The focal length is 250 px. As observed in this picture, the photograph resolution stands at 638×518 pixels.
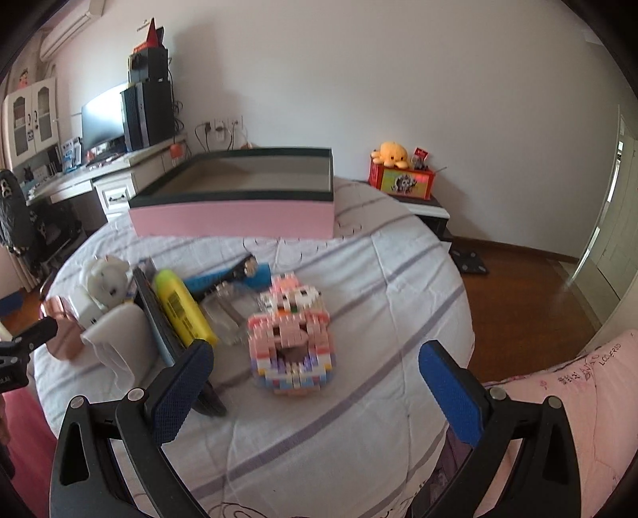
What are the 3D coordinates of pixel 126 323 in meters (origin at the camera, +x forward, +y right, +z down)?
(0.132, -0.130, 0.035)

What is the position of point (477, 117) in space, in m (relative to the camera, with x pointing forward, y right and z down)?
(1.022, 0.997, -0.946)

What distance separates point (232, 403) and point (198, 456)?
0.043 m

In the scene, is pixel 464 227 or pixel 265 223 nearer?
pixel 265 223

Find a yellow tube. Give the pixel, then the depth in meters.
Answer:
(182, 311), 0.157 meters

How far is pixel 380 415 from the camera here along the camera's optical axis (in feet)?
0.426

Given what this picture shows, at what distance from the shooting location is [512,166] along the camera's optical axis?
1168 millimetres

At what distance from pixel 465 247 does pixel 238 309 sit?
6.027 feet

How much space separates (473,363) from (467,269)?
2.330 feet

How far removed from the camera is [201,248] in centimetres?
26.8

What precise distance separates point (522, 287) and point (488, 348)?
767 millimetres

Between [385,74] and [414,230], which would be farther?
[385,74]

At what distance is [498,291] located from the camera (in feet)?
4.104

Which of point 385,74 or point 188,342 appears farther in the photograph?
point 385,74

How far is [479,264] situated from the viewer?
1420 millimetres

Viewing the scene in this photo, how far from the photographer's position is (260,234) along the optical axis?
28.4cm

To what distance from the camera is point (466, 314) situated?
0.644 ft

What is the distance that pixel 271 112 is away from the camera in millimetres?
1130
